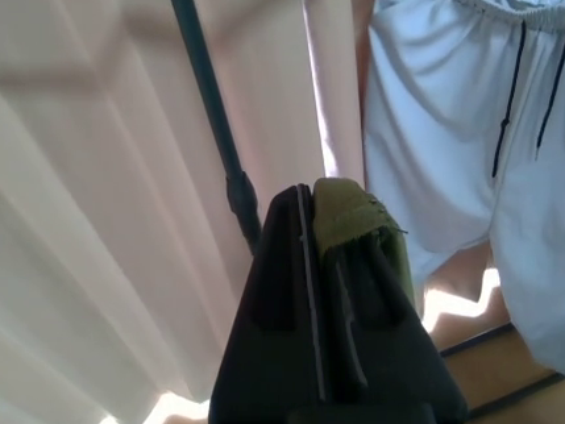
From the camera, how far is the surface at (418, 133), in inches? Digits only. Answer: 26.4
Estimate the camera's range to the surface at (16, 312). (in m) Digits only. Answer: 0.756
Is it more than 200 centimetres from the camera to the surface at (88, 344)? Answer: No
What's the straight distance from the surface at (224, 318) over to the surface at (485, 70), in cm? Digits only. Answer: 71.8
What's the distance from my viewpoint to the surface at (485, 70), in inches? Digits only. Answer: 21.7
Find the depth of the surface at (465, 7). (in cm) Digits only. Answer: 51.8
